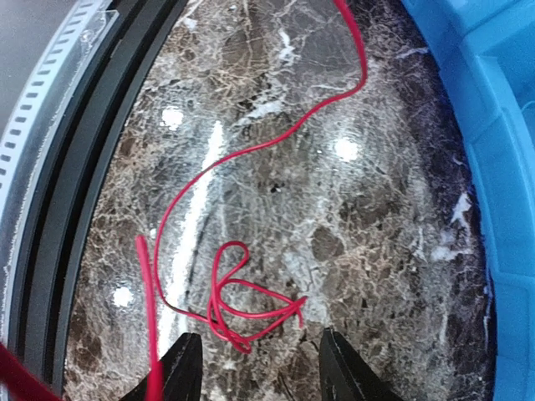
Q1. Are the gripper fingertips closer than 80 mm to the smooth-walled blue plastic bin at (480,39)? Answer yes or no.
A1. no

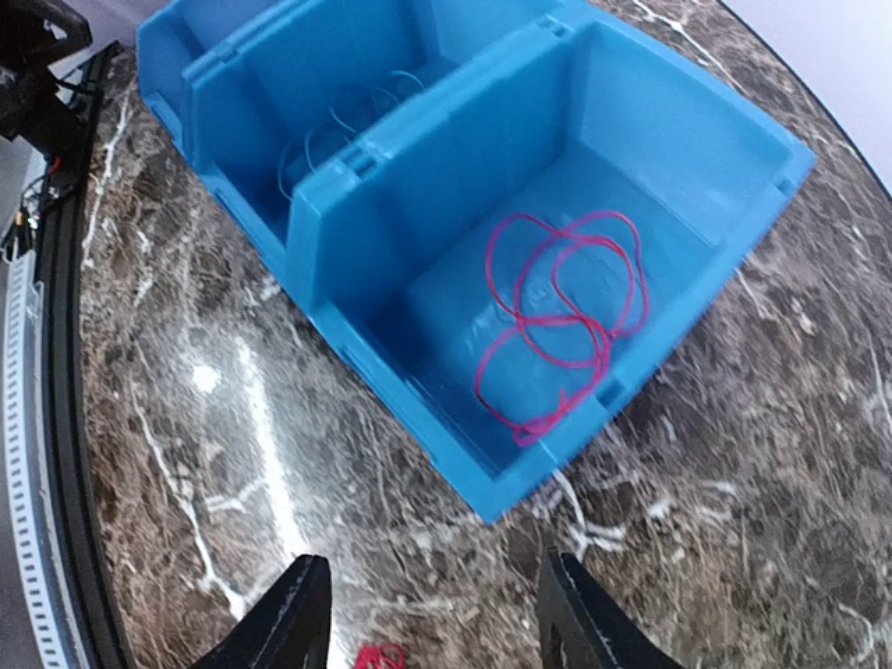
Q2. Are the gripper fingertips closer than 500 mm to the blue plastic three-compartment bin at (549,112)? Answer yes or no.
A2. yes

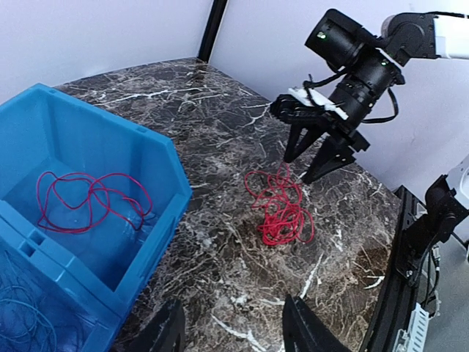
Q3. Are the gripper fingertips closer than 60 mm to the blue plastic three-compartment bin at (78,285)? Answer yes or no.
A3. no

